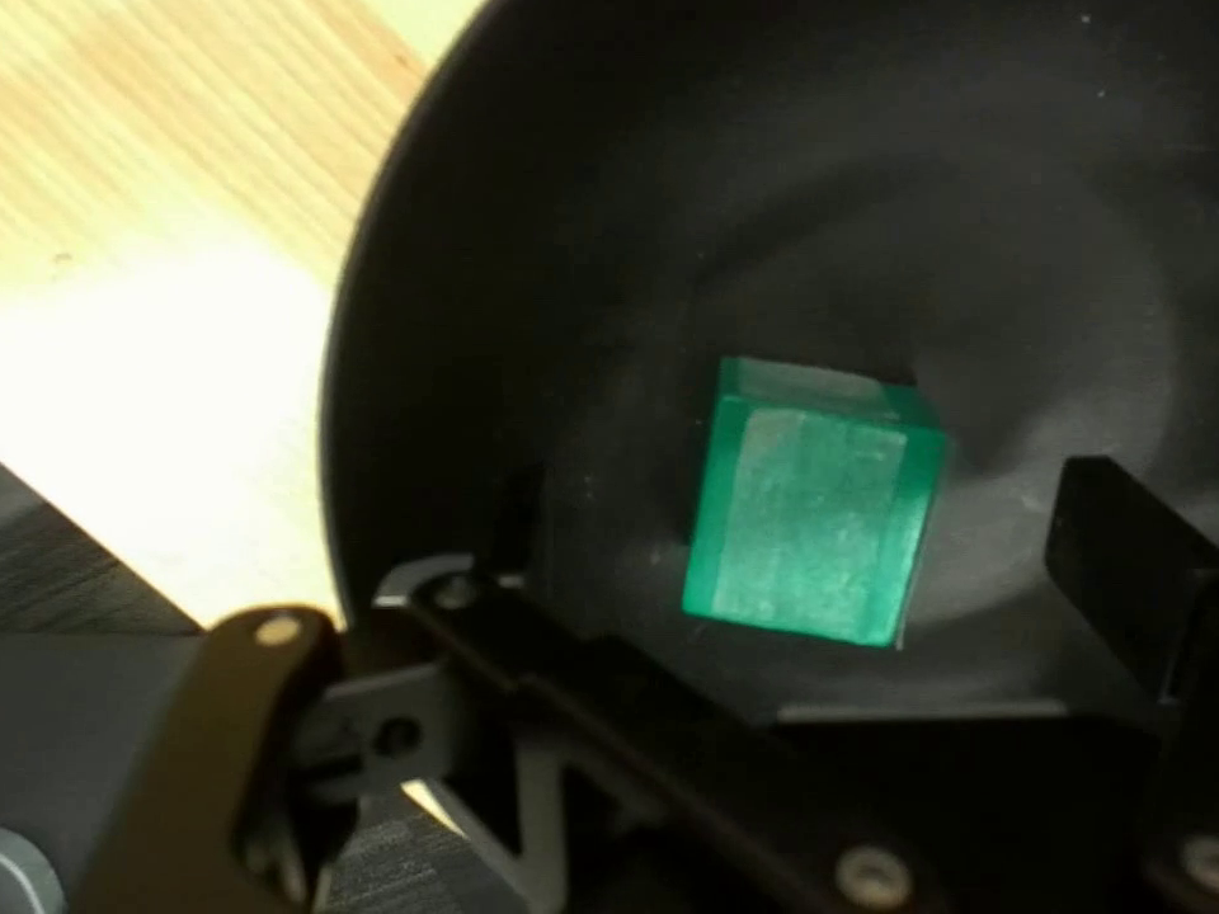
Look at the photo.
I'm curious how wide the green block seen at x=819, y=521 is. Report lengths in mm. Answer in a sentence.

To fit around the green block seen at x=819, y=521, the fingers should spread 39 mm.

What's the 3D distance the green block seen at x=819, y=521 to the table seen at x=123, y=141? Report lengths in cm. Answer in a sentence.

The green block seen at x=819, y=521 and the table seen at x=123, y=141 sit about 15.6 cm from each other.

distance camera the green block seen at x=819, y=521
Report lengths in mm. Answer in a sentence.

From where the picture was taken, the green block seen at x=819, y=521 is about 161 mm away.

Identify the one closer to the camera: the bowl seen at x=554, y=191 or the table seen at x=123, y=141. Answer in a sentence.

Comparing the bowl seen at x=554, y=191 with the table seen at x=123, y=141, the nearer to the camera is the bowl.

